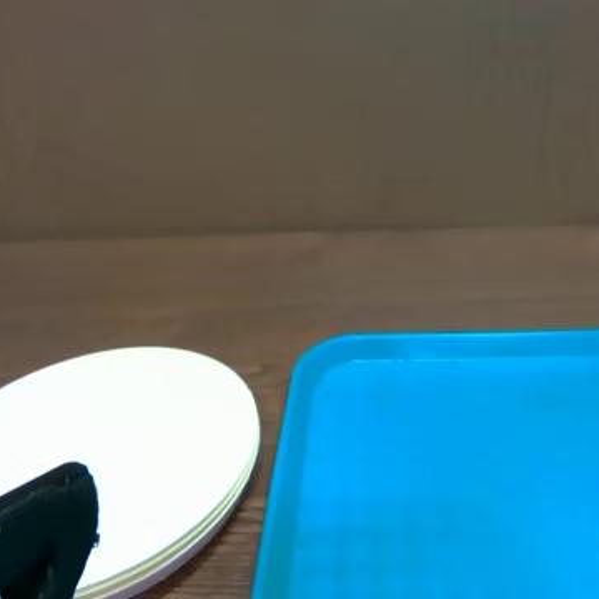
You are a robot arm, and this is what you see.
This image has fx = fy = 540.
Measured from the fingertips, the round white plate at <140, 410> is 0.29 m away.
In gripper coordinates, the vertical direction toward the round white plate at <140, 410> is down.
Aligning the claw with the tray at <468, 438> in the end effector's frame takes 0.07 m to the right and 0.15 m down.
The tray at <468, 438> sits 0.25 m from the gripper's fingertips.
